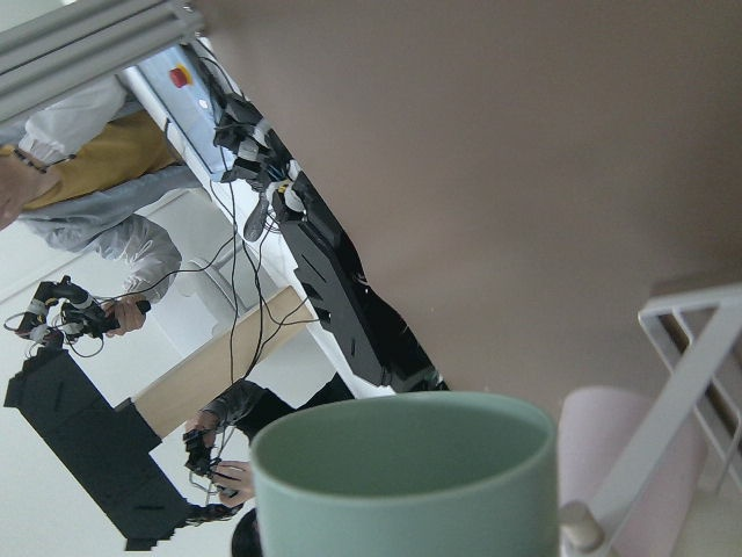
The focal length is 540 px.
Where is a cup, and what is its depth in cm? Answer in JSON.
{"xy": [410, 475], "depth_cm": 18.4}
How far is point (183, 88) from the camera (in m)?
0.897
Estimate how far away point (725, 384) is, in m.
0.343
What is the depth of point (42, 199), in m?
1.313
